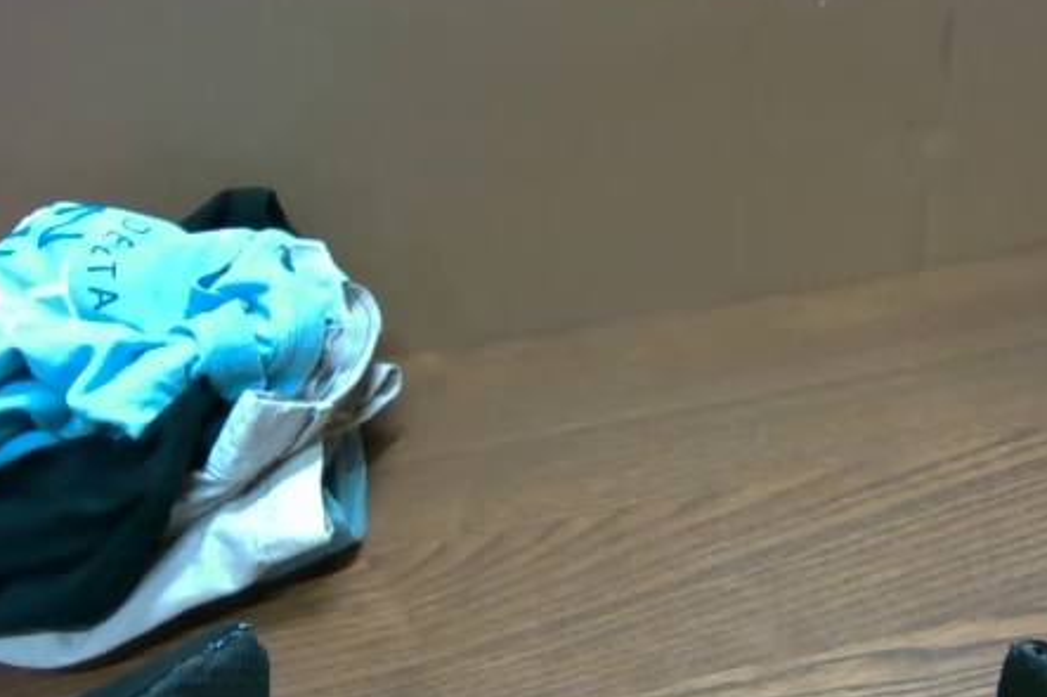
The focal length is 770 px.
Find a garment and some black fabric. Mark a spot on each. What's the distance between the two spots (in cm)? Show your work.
Garment: pixel (112, 303), depth ≈ 39.7 cm
Black fabric: pixel (17, 549), depth ≈ 30.4 cm
Offset across the image ≈ 11.3 cm
Depth offset = 39.7 - 30.4 = 9.3 cm
Total distance = sqrt(offset across the image^2 + depth offset^2) = sqrt(11.3^2 + 9.3^2) = 14.6 cm
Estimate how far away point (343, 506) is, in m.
0.404
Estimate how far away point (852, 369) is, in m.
0.513
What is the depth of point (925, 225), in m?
0.639
